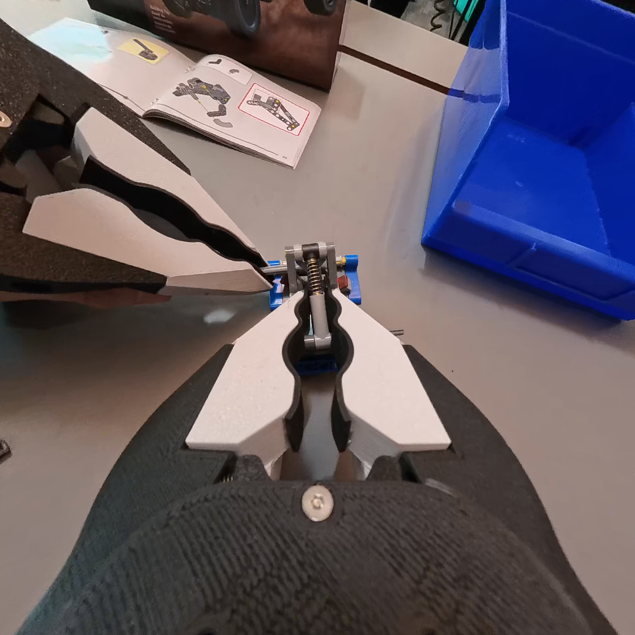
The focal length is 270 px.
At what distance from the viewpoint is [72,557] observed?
0.150ft

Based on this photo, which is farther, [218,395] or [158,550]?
[218,395]

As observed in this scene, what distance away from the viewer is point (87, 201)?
0.094 metres

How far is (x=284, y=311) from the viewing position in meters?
0.113

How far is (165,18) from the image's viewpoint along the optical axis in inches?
10.34

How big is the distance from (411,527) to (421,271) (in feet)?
0.629

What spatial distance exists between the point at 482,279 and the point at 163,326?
237 millimetres

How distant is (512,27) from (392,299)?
0.333m

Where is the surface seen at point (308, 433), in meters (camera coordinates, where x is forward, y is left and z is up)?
(0.147, 0.005, -0.064)

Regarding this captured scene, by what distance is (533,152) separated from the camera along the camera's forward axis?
1.026 ft

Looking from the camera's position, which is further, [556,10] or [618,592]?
[556,10]

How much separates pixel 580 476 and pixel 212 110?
0.383 meters

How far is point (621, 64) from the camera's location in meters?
0.277

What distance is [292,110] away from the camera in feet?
0.869

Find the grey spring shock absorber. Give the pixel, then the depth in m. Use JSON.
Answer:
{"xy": [317, 309], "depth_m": 0.130}

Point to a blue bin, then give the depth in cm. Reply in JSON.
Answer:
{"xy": [536, 178], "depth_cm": 29.1}

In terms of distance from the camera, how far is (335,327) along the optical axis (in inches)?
4.11

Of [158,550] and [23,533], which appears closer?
[158,550]

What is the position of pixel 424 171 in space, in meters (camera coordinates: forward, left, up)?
(0.267, -0.107, 0.147)

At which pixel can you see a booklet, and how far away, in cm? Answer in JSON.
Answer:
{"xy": [240, 106], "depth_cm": 24.6}
